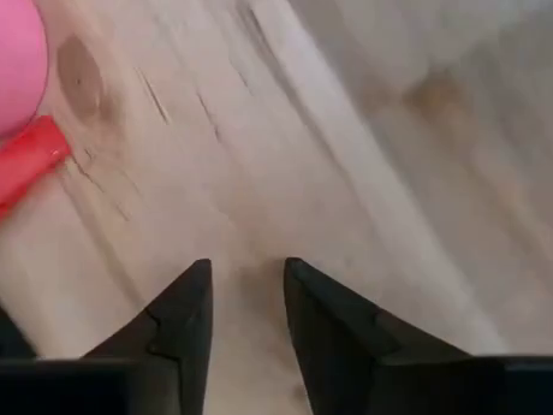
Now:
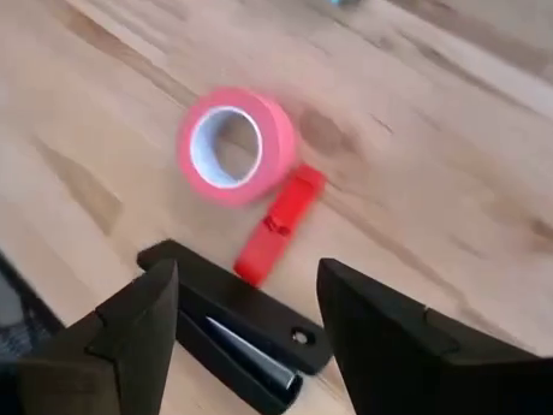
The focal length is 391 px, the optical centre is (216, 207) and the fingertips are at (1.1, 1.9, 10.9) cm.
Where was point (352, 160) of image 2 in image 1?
[106, 137]
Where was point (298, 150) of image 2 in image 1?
[47, 95]
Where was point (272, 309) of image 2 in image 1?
out of view
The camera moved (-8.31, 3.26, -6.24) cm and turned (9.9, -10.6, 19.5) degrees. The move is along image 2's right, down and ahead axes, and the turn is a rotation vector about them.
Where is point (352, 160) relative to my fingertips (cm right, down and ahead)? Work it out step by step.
Same point in image 1: (106, 137)
Lens distortion: small
Corrected for the turn = (106, 137) rotated by (-9.9, 10.6, -19.5) degrees = (176, 232)
Shift in x = 176 - 352 = -176 px
Pixels from centre = 176 - 216 = -40 px
Depth = (focal length * move right - pixels from centre * move ahead) / shift = (391 * (-8.31) - (-40) * (-6.24)) / (-176) = (-3249.21 - 249.6) / (-176) = -3498.81 / (-176) = 19.9 cm
Right of the camera = (x - centre x) * depth / focal length = (352 - 216) * 19.9 / 391 = 6.9 cm
Down from the camera = (y - centre y) * depth / focal length = (160 - 207) * 19.9 / 391 = -2.4 cm
From the fingertips = (right, down, depth) - fingertips = (6.9, -2.4, 19.9) - (1.1, 1.9, 10.9) = (5.8, -4.3, 9.0) cm
If I closed now, would that point be between the fingertips? no
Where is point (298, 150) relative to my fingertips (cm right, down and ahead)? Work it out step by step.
Same point in image 1: (47, 95)
Lens distortion: small
Corrected for the turn = (47, 95) rotated by (-9.9, 10.6, -19.5) degrees = (115, 214)
Shift in x = 115 - 298 = -183 px
Pixels from centre = 115 - 216 = -101 px
Depth = (focal length * move right - pixels from centre * move ahead) / shift = (391 * (-8.31) - (-101) * (-6.24)) / (-183) = (-3249.21 - 630.24) / (-183) = -3879.45 / (-183) = 21.2 cm
Right of the camera = (x - centre x) * depth / focal length = (298 - 216) * 21.2 / 391 = 4.4 cm
Down from the camera = (y - centre y) * depth / focal length = (150 - 207) * 21.2 / 391 = -3.1 cm
From the fingertips = (right, down, depth) - fingertips = (4.4, -3.1, 21.2) - (1.1, 1.9, 10.9) = (3.3, -5.0, 10.3) cm
If I closed now, would that point be between the fingertips? no
